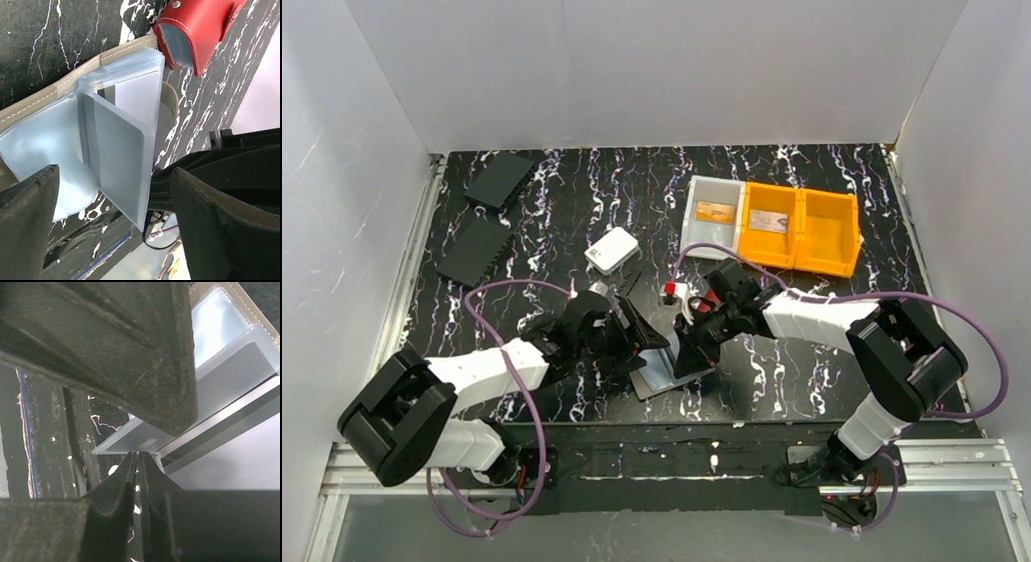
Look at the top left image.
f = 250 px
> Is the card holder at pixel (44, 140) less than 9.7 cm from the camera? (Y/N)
N
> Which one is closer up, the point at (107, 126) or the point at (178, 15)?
The point at (107, 126)
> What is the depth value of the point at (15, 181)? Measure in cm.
13.2 cm
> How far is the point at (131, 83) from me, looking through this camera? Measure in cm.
16.5 cm
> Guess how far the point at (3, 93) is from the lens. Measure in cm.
12.1 cm
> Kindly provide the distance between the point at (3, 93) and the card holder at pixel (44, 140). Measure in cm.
3.2 cm
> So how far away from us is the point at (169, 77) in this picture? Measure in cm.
26.5 cm
